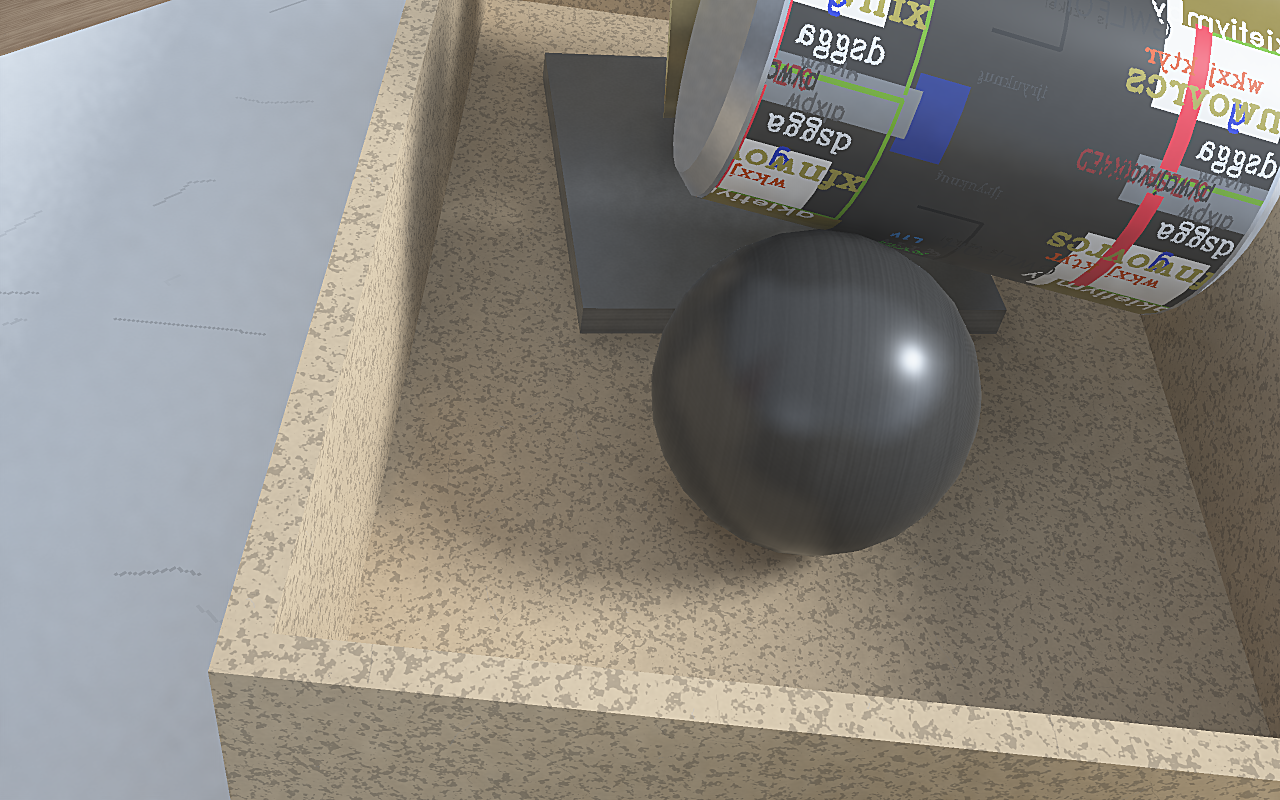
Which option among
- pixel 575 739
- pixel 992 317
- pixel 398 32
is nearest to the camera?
pixel 575 739

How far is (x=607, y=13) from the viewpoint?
43.7 centimetres

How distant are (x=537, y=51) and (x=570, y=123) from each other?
0.159 feet

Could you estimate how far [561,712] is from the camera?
184mm

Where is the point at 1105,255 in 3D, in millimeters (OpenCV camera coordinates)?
(92, -29, 275)

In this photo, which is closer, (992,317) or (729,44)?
(729,44)

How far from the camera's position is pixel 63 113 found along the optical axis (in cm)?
37.3

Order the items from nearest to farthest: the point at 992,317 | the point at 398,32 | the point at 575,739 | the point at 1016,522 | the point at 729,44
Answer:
the point at 575,739 < the point at 729,44 < the point at 398,32 < the point at 1016,522 < the point at 992,317

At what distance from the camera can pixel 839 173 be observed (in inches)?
10.34

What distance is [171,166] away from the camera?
14.33 inches

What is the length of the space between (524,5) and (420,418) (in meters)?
0.178

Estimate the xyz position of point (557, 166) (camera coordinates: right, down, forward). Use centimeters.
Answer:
(-2.2, -6.3, 37.6)

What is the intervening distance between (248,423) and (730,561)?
0.363 ft

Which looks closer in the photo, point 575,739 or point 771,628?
point 575,739

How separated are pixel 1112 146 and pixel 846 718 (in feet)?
0.426

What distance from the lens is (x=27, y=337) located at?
316mm

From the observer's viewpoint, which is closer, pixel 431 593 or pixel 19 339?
pixel 431 593

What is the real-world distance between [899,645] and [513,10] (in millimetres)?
243

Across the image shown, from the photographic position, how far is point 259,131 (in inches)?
14.91

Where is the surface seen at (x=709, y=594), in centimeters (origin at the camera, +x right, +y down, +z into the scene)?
(1.4, 4.0, 28.8)

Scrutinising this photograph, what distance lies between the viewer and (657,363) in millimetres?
279

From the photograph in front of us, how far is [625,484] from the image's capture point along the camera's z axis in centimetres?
30.6
